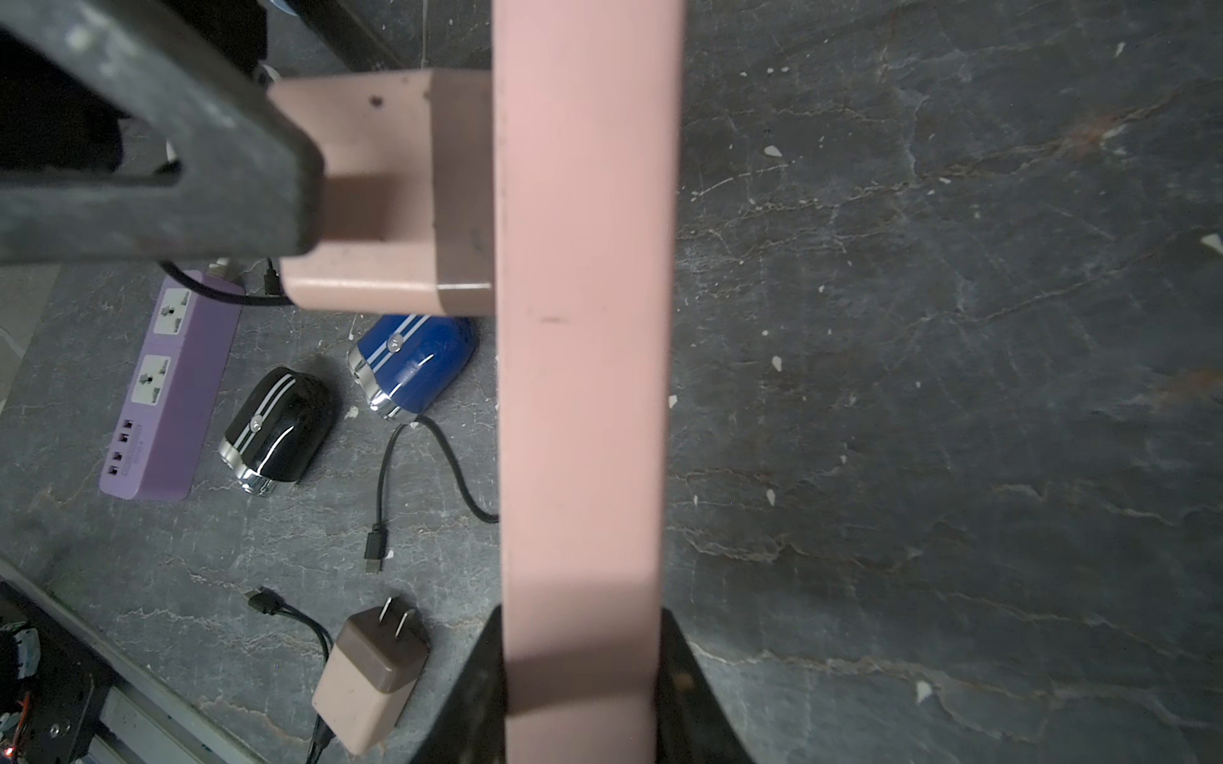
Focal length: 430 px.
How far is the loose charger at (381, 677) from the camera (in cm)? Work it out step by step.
Physical size ≈ 4.4 cm
Edge pixels: (330, 652), (412, 693)
Size in pixels = sqrt((412 - 330)^2 + (693 - 652)^2) = 92 px
Depth = focal length * physical size / size in pixels = 430 * 4.4 / 92 = 20.6 cm
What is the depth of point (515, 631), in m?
0.067
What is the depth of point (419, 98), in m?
0.069
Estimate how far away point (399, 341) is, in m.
0.234
